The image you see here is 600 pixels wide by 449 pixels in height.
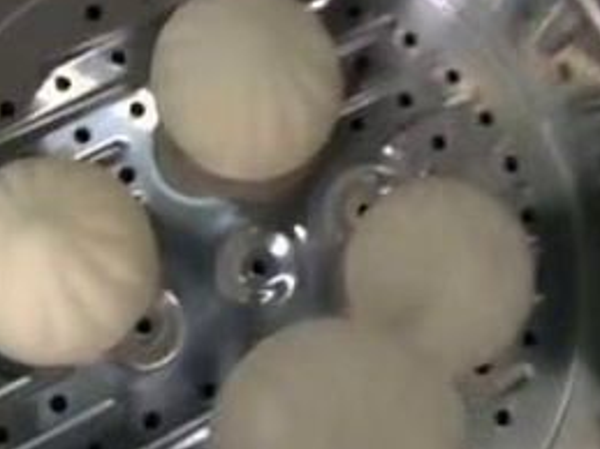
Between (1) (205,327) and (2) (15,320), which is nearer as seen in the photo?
(2) (15,320)

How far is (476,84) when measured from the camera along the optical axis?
0.334 metres

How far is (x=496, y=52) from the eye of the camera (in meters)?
0.330

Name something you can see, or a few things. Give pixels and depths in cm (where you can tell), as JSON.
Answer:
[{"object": "held baozi", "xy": [337, 420]}, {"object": "tray", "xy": [251, 267], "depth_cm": 31.1}]

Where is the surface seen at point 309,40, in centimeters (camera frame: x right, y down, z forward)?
(0.4, -6.9, 29.4)

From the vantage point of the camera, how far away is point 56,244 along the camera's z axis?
0.834 feet

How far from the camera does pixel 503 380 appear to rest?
30.8cm

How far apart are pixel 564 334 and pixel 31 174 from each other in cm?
21.8

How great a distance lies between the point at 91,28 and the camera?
32.4cm

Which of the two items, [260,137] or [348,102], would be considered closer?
[260,137]

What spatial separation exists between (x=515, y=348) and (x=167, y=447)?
147mm

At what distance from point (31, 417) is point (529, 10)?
24.8 cm

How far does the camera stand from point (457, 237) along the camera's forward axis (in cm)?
27.7

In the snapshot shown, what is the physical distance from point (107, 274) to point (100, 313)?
14 millimetres

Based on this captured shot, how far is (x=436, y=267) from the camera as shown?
27.4 centimetres

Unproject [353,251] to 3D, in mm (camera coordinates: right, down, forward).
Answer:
(21, 11, 297)

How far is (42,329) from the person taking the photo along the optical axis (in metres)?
0.258

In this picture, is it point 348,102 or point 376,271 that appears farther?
point 348,102
